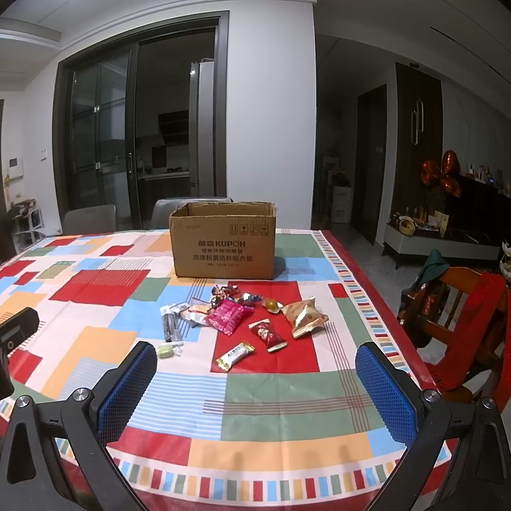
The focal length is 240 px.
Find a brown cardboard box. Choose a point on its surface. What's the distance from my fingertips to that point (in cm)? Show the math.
Where the fingertips would meet: pixel (258, 337), depth ≈ 12.9 cm
Brown cardboard box: pixel (218, 240), depth ≈ 51.2 cm
Ahead = object depth - fingertip depth = 51.2 - 12.9 = 38.3 cm
Right of the fingertips ≈ -8.2 cm
Down from the fingertips ≈ -10.2 cm
Total distance = √(ahead² + right² + down²) = √(38.3² + (-8.2)² + (-10.2)²) = 40.5 cm
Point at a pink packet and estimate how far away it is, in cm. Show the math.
Pixel: (229, 315)
Opposite edges: (216, 328), (239, 303)
Size in the image = √((239 - 216)² + (328 - 303)²) = 34 px
Actual size ≈ 6.1 cm
Depth = focal length × actual size / size in the image = 240 × 6.1 / 34 = 43.1 cm
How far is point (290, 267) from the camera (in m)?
0.62
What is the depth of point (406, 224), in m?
2.08
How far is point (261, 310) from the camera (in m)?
0.45
